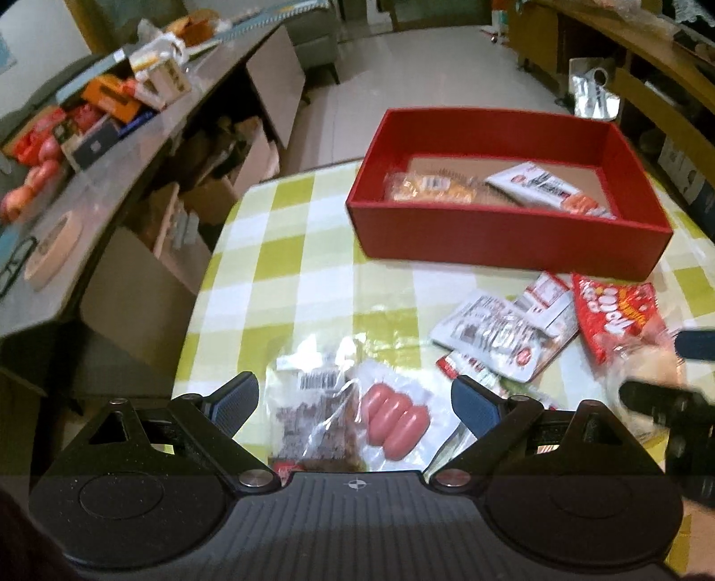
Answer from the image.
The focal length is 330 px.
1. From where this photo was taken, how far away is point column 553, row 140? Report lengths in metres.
About 0.308 m
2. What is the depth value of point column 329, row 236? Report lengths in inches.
About 13.6 in
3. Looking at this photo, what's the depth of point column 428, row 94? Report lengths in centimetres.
About 101.0 cm
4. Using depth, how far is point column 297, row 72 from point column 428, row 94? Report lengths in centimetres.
About 48.0 cm
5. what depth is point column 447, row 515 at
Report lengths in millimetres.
About 48 mm
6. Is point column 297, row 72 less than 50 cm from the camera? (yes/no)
No
